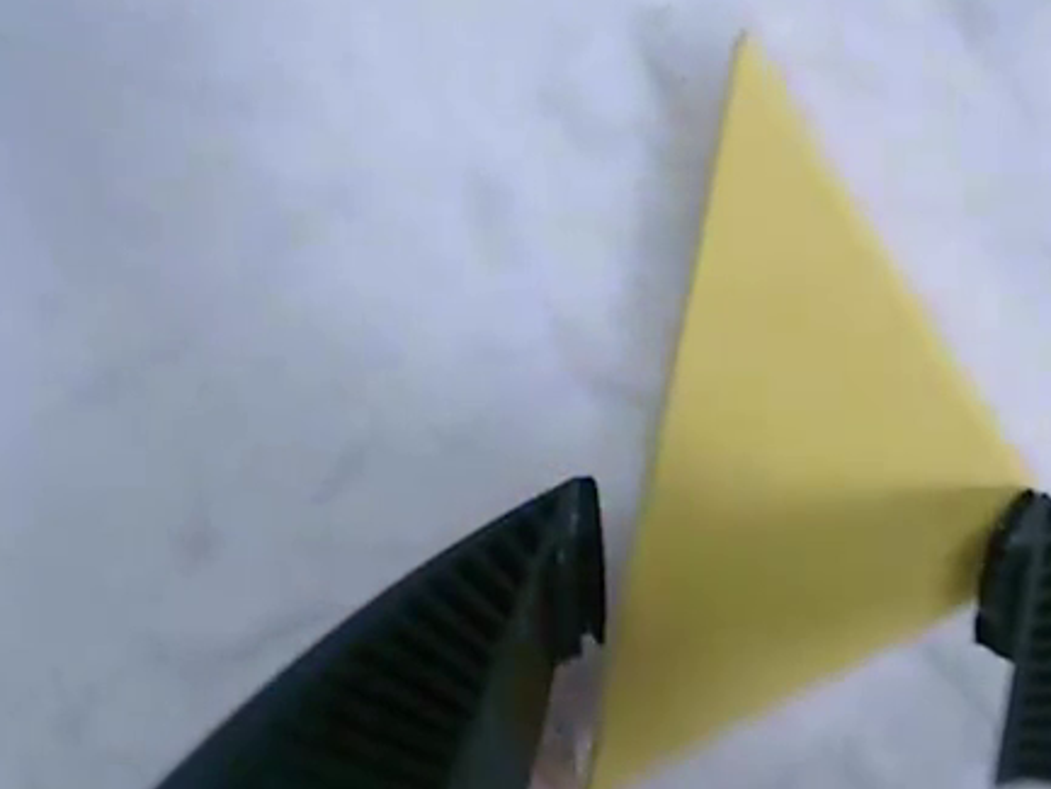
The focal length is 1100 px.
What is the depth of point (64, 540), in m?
0.169
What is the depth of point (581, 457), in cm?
14.2
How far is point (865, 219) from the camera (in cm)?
12.0
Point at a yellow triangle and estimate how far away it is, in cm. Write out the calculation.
Position in the image: (836, 477)
Edge pixels: (666, 415), (1017, 491)
Size in pixels = sqrt((1017 - 666)**2 + (491 - 415)**2) = 359 px
Real size ~ 4.0 cm
Distance = focal length * real size / size in pixels = 1100 * 4.0 / 359 = 12.3 cm
